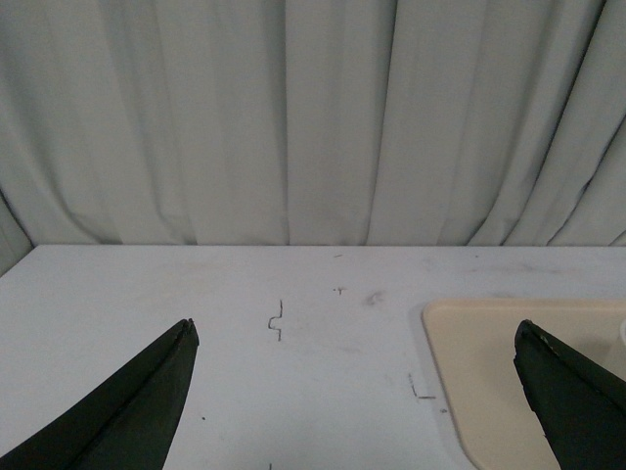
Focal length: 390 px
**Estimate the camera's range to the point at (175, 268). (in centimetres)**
Its depth is about 57.3 cm.

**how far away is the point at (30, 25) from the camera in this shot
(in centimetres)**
Estimated at 42.7 cm.

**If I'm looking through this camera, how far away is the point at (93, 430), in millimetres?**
The depth is 64 mm.

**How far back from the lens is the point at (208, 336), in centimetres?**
Looks like 45.2 cm.

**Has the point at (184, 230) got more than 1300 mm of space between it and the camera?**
Nope

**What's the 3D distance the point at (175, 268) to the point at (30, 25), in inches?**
Approximately 13.1 in.

